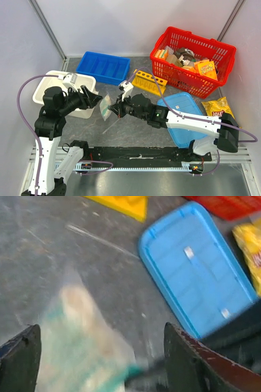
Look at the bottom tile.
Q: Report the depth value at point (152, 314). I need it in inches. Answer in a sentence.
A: The range from the camera to point (152, 314) is 23.0 in.
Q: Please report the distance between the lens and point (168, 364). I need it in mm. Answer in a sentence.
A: The distance between the lens and point (168, 364) is 136 mm.
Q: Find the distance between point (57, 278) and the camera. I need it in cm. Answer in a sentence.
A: The distance between the lens and point (57, 278) is 48.6 cm.
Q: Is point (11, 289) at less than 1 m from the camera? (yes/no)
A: yes
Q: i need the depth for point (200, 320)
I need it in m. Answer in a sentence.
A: Point (200, 320) appears at a camera distance of 0.642 m.
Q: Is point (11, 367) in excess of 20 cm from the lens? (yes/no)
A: no
